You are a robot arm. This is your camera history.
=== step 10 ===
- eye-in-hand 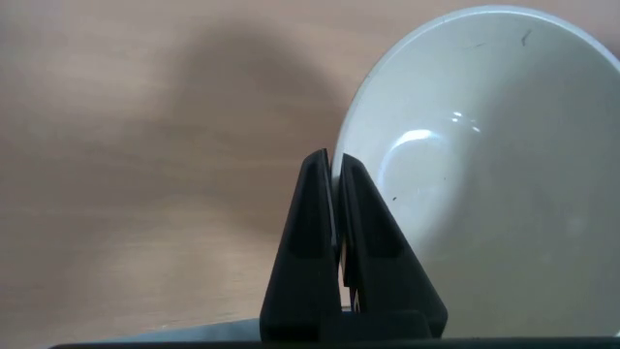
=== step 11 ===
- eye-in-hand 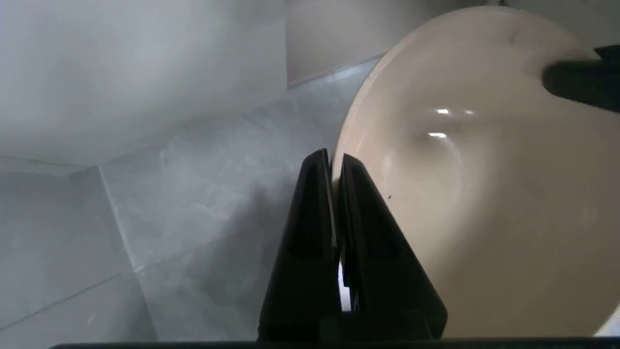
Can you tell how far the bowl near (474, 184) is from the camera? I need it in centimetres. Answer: about 16.4 centimeters
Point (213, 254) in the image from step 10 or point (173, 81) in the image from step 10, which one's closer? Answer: point (213, 254) in the image from step 10
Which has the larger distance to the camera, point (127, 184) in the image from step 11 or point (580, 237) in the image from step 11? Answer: point (127, 184) in the image from step 11
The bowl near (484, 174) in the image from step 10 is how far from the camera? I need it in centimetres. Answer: about 16.2 centimeters
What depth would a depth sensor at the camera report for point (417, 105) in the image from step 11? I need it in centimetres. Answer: about 14.9 centimeters
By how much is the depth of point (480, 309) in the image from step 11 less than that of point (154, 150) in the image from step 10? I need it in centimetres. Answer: 2.4 centimeters
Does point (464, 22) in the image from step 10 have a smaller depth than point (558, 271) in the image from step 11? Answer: yep
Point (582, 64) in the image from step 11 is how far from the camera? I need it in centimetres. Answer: about 12.3 centimeters
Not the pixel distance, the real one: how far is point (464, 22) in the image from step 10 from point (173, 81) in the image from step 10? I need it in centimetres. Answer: about 15.4 centimeters
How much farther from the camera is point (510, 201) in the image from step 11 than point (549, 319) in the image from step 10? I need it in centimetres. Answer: 2.8 centimeters
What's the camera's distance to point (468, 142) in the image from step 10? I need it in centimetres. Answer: about 16.1 centimeters
